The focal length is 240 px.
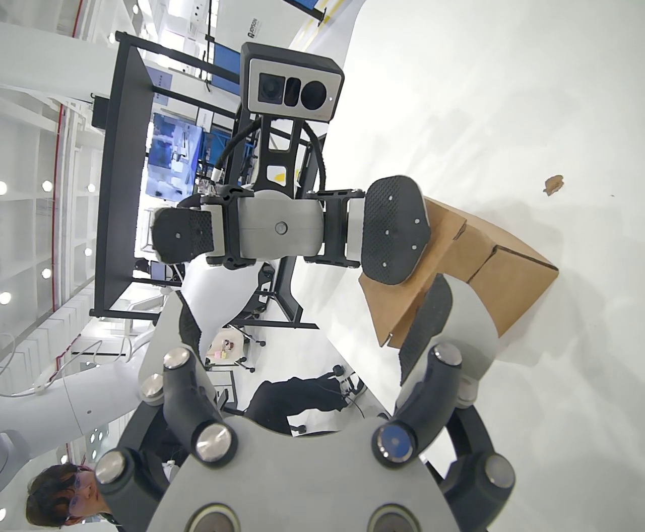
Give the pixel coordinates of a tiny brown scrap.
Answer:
[554,185]

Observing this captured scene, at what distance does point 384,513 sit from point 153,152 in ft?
11.80

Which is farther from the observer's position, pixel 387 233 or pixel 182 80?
pixel 182 80

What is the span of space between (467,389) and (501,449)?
0.514 feet

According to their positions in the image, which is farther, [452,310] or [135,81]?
[135,81]

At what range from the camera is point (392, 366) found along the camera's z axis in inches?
10.44

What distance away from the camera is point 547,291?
0.15 metres

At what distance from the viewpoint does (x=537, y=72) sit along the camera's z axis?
17.1 cm

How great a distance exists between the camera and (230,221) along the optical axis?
142mm

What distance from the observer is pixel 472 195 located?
213mm

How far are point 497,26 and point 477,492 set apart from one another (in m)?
0.34

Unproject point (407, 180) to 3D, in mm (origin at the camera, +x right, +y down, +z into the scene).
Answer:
(48, -44, 125)

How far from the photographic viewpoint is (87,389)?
32.0 cm

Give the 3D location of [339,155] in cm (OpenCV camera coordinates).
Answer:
(4.3, -19.7, 43.7)

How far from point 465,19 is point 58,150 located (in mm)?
5111

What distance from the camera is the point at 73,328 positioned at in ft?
12.50

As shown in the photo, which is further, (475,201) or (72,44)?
(72,44)

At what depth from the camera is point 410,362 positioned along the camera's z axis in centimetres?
8.2
